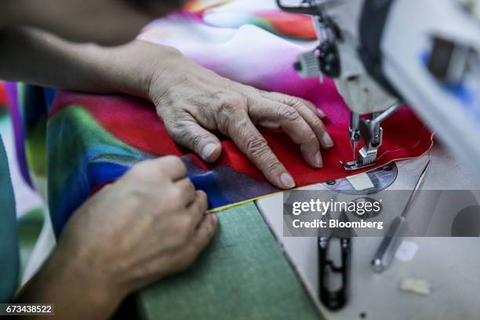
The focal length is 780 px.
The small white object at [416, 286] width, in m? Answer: Just about 0.012 m.
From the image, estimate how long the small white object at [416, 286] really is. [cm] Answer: Somewhere around 2.5 cm.
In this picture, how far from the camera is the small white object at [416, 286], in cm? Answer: About 65.7 cm.
